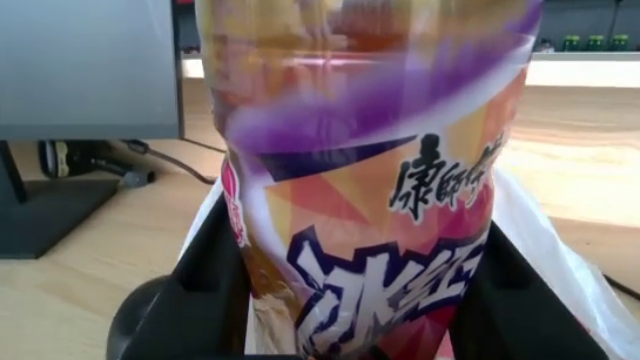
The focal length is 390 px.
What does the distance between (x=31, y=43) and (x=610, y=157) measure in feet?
1.914

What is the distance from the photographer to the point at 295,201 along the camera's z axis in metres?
0.067

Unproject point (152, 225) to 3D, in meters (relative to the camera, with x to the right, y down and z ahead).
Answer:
(-0.185, 0.051, 0.417)

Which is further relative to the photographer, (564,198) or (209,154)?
(209,154)

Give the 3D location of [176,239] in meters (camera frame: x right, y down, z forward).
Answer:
(-0.148, 0.062, 0.392)

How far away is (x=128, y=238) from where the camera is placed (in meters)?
0.393

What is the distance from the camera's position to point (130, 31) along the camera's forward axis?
36.7 centimetres

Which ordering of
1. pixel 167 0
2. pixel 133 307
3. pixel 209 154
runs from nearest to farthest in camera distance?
pixel 133 307 → pixel 167 0 → pixel 209 154

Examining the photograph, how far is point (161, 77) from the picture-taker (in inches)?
14.62

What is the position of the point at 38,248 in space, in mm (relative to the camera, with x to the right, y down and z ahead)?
(-274, 66, 363)

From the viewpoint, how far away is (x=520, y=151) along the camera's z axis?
1.323 ft

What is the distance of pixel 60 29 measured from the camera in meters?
0.370

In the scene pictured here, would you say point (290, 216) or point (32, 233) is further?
point (32, 233)

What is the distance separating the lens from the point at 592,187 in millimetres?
397

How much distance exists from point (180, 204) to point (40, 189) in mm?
188

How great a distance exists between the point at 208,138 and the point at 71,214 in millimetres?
175

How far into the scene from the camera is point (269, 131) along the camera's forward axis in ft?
0.208

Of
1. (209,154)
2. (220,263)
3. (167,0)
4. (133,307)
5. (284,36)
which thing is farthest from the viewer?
(209,154)

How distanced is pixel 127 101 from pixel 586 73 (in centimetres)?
39.9

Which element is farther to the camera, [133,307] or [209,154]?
[209,154]

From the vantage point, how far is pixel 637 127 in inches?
14.33

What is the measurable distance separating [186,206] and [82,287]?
154mm

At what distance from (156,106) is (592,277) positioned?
379mm
